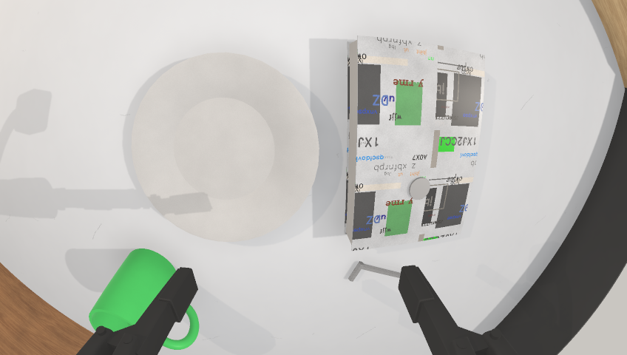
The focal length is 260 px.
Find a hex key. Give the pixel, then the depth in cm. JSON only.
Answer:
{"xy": [373, 269], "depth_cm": 26.4}

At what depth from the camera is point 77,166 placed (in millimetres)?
190

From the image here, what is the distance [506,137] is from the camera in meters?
0.238

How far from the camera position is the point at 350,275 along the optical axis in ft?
0.884

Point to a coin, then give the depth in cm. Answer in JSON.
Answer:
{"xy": [419, 188], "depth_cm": 20.7}

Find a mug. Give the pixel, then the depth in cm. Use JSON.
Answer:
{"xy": [137, 295], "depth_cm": 17.6}

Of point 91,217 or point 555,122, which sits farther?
point 555,122

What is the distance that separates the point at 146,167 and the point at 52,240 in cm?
22.1

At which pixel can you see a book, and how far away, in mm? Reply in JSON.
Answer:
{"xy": [409, 139], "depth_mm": 193}

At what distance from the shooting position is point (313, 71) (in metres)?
0.195

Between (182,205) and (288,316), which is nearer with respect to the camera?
(182,205)

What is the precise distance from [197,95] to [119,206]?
14.3 centimetres

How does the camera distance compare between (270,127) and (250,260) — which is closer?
(270,127)

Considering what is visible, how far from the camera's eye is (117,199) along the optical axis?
0.208 meters

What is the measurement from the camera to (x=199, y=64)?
166 mm

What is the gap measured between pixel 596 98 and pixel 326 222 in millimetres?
501

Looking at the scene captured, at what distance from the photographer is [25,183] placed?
0.182 meters

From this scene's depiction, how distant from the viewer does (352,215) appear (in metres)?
0.221

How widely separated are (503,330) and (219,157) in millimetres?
596

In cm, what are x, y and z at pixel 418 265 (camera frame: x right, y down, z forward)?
(12.3, 10.3, 28.0)

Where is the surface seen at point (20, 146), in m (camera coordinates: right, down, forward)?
(-0.349, -0.037, 0.167)
